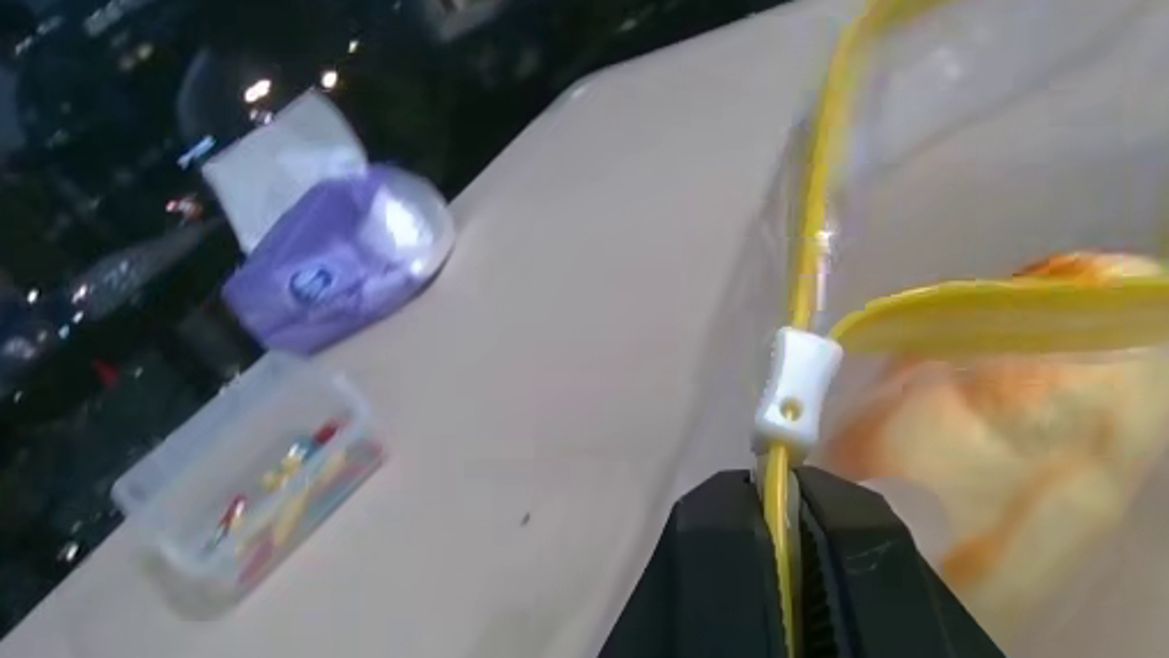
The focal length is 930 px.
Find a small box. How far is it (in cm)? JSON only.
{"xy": [254, 472], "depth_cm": 43.9}
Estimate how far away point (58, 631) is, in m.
0.442
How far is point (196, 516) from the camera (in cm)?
43.1
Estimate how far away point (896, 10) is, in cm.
12.9
